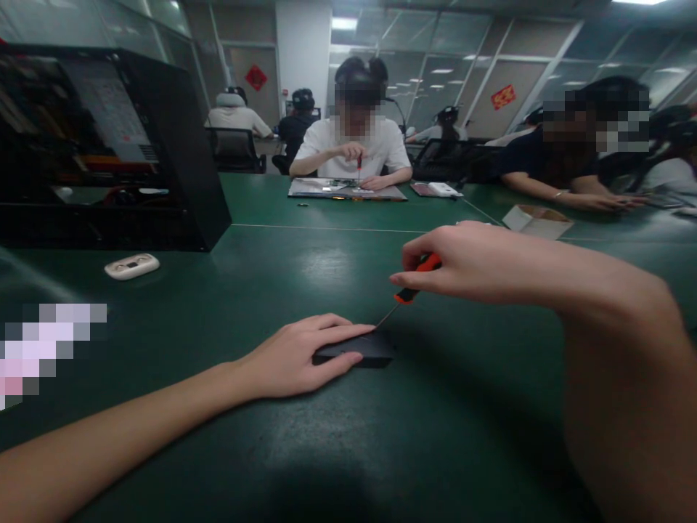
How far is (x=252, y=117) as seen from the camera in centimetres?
210.2

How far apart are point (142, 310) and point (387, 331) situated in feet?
1.207

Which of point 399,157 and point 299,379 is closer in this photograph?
point 299,379

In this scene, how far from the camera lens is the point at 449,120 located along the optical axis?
2291 mm

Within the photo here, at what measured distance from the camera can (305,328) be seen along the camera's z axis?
256 millimetres

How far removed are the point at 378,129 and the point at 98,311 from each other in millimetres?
1235

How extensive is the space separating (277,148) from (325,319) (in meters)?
2.754

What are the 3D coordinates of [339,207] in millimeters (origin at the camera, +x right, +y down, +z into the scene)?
(-32, -236, 756)

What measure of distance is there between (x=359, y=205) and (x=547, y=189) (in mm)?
787

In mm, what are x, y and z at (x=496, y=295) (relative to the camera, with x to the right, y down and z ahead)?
(91, 28, 155)

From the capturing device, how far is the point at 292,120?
2108 mm

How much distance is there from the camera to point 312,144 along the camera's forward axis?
100.0 centimetres

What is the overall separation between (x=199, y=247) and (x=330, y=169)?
2.938ft

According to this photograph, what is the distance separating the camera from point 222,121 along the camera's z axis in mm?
1969

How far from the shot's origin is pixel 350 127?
1.042m

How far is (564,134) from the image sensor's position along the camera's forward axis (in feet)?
3.358

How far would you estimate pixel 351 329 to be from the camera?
0.263 meters

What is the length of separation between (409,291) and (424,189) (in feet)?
2.820

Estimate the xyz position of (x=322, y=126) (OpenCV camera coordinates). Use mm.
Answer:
(-120, -801, 1025)
